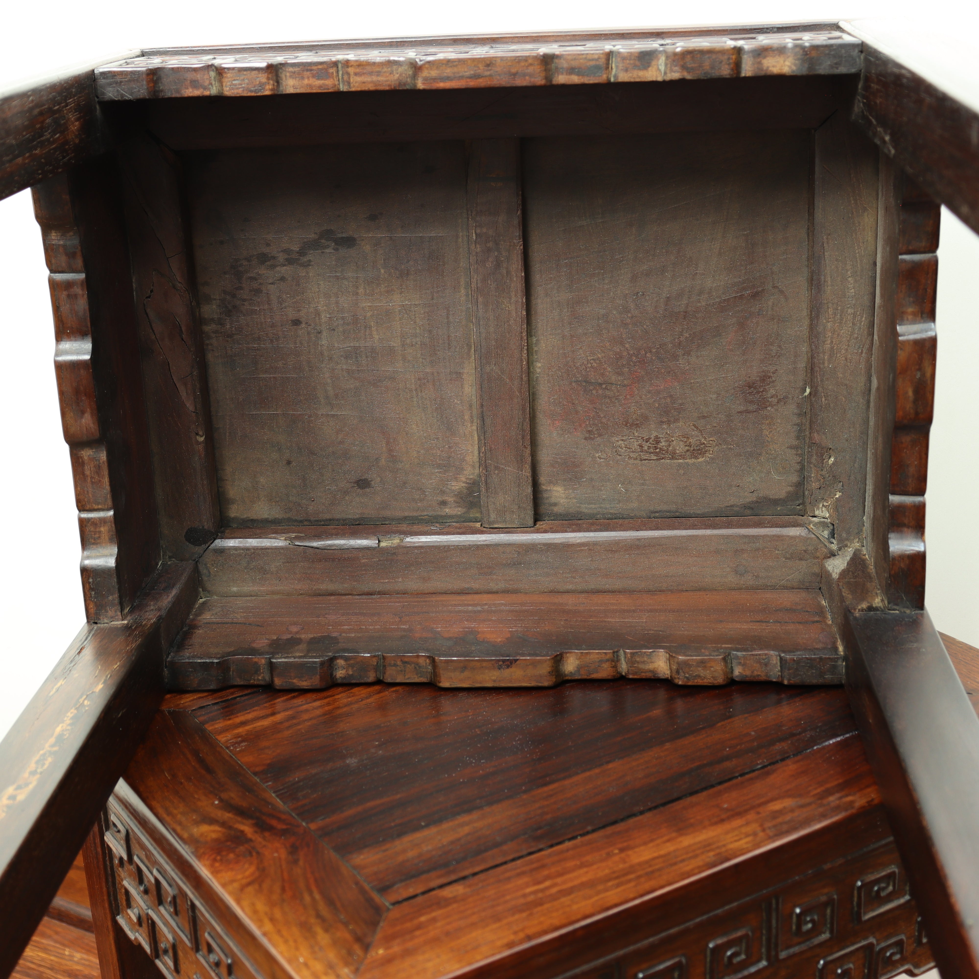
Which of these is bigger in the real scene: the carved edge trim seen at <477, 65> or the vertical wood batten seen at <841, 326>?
The carved edge trim.
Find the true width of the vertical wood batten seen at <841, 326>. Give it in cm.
About 3.8 cm.
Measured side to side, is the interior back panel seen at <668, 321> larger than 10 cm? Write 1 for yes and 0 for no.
1
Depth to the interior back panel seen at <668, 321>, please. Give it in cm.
About 102.3 cm.
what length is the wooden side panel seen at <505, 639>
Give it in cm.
About 41.0 cm.
